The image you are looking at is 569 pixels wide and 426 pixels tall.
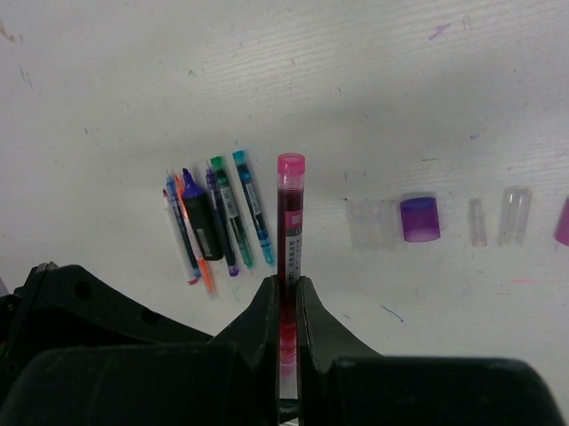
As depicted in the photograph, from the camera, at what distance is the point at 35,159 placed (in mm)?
432

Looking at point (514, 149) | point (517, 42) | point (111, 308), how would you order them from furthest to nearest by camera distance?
point (514, 149) > point (517, 42) > point (111, 308)

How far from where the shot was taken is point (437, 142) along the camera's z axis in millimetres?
247

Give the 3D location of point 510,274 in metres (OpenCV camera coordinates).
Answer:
(0.167, 0.043, 0.264)

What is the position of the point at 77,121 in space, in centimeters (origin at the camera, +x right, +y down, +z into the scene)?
(-23.3, -10.7, 37.8)

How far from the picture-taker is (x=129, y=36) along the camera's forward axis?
31.0 cm

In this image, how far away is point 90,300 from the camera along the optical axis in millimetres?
142

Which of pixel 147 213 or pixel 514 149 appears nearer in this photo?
pixel 514 149

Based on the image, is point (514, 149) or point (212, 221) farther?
point (212, 221)

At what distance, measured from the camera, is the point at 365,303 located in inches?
12.85

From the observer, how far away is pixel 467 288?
0.926ft

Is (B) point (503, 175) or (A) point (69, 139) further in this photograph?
(A) point (69, 139)

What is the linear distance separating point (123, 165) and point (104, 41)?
12.1 centimetres

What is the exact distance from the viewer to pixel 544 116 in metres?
0.217

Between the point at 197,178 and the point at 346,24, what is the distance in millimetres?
191

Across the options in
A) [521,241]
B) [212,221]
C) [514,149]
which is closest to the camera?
[514,149]

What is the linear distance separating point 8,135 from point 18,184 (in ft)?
0.224

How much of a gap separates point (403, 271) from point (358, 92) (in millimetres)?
151

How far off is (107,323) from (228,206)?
0.652ft

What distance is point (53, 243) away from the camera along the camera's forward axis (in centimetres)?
49.0

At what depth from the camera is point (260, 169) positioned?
312 millimetres

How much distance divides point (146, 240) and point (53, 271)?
10.91 inches

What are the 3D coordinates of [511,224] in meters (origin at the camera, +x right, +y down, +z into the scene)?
(0.158, 0.004, 0.249)
